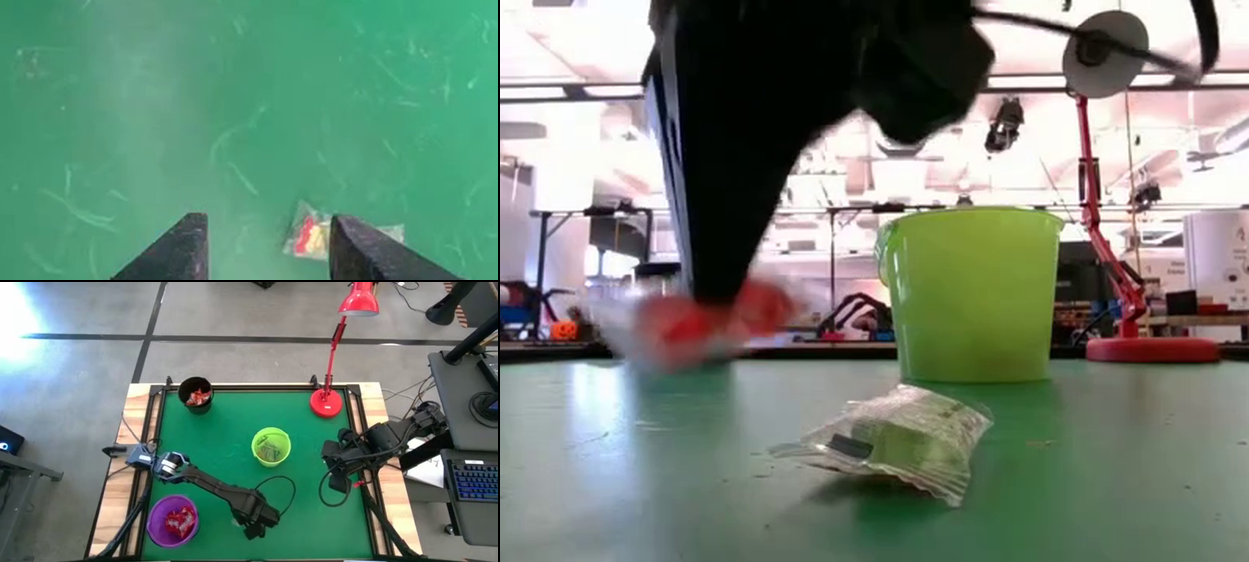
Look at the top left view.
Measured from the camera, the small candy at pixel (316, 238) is 348 mm away.
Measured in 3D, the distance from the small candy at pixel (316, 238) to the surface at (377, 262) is 272 mm.
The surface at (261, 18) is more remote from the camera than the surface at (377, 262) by 262 mm.
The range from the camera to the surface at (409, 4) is 348 mm.
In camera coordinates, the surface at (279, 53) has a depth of 345 mm.
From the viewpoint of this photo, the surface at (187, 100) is 345 mm away.
